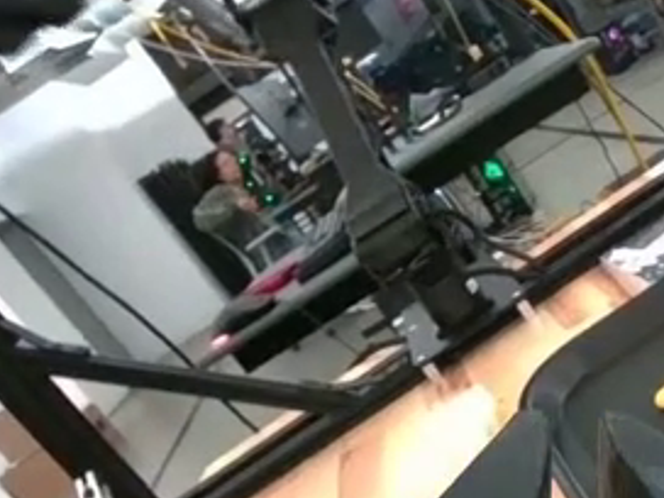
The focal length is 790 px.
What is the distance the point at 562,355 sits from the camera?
56.3 centimetres

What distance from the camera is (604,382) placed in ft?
1.764

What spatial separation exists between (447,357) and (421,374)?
3.3 cm

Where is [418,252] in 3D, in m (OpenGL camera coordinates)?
(0.084, -0.004, -0.755)

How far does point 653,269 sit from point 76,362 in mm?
528

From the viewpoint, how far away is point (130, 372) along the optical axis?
0.808m

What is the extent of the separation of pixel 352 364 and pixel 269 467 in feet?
0.644

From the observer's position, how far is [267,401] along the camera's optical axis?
819mm

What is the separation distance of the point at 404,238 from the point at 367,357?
225 mm

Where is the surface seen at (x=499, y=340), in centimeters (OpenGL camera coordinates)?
(15.6, -8.6, -72.6)

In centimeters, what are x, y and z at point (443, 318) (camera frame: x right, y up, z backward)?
(10.9, -6.8, -76.5)

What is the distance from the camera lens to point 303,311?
1.183 m

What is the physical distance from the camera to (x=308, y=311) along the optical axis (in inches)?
46.52

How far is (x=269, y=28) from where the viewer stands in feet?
2.497

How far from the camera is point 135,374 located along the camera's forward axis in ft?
2.657

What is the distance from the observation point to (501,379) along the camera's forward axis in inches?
25.34
